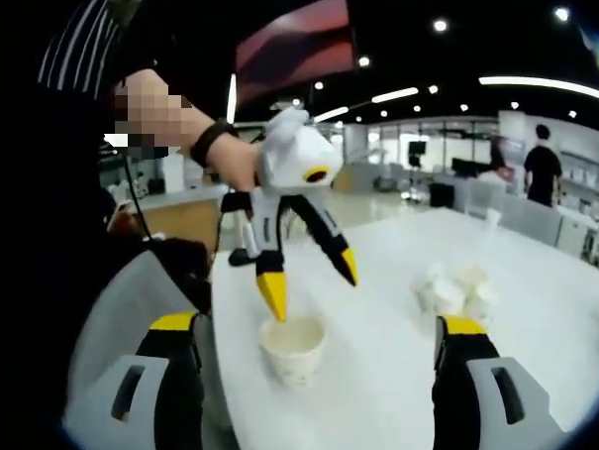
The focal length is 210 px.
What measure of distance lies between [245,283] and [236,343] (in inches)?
7.20

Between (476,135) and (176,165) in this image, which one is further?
(176,165)

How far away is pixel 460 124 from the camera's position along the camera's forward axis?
12.124ft

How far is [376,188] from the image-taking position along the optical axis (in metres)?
4.912

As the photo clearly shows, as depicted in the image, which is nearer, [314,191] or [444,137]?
[314,191]

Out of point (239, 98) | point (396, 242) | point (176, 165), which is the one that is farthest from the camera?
point (176, 165)

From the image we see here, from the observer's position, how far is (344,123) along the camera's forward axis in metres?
5.309

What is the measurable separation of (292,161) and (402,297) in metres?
0.352

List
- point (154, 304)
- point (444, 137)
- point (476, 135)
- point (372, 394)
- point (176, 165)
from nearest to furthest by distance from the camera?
point (372, 394)
point (154, 304)
point (476, 135)
point (444, 137)
point (176, 165)

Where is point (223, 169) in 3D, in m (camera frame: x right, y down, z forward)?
(-0.088, -0.062, 0.225)

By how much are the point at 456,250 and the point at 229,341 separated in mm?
674

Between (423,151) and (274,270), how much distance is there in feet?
16.288

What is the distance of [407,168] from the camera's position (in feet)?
14.812

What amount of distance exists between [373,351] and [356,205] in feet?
14.041

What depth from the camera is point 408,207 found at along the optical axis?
4.014 meters

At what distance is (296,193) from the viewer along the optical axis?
0.233 metres

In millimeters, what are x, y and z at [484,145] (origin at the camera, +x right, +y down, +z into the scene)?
(4345, -1928, 3259)

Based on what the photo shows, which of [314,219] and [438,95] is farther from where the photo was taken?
[438,95]

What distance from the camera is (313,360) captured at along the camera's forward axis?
195 millimetres

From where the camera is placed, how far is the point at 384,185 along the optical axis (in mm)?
4824

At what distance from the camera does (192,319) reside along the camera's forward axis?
0.091 m

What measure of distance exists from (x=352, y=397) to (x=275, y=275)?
0.623 feet

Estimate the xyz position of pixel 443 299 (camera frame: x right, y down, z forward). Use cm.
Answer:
(20.7, 11.1, 24.0)
